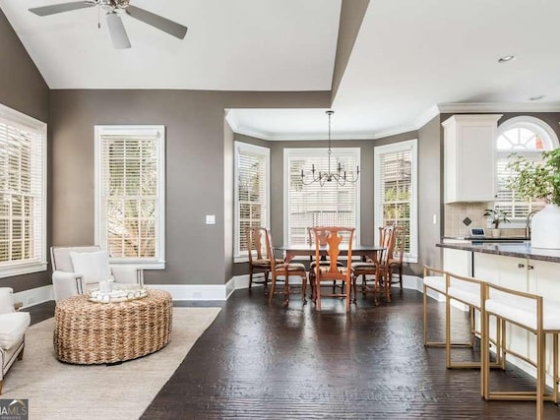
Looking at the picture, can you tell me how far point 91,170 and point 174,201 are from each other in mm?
1276

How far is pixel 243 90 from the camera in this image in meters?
5.30

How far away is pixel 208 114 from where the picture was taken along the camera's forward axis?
528cm

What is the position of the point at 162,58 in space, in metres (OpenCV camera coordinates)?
(-1.53, -1.98, 4.79)

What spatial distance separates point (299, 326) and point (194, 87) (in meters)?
3.58

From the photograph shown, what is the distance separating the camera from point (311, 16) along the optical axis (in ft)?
14.0

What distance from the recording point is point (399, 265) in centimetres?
576

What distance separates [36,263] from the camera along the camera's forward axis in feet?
16.1

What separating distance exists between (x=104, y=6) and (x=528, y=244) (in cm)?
409

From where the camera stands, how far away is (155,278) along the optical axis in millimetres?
5229

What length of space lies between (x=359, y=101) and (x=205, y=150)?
2276 mm

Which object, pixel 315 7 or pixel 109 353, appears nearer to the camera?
pixel 109 353

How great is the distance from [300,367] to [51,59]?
496cm

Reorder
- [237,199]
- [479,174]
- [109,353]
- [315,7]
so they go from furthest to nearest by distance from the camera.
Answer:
[237,199] → [479,174] → [315,7] → [109,353]

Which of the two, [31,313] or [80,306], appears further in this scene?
[31,313]

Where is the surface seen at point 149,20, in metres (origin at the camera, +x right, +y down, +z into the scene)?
(-1.13, -1.63, 3.15)

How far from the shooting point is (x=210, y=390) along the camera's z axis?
2436 mm

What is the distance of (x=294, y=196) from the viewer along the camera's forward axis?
692cm

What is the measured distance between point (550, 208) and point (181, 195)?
4.28 m

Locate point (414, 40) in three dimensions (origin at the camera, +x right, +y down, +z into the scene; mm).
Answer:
(1215, -1525, 3293)

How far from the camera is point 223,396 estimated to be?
2.34m

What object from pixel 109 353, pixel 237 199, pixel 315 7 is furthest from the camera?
pixel 237 199

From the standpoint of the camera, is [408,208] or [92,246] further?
[408,208]
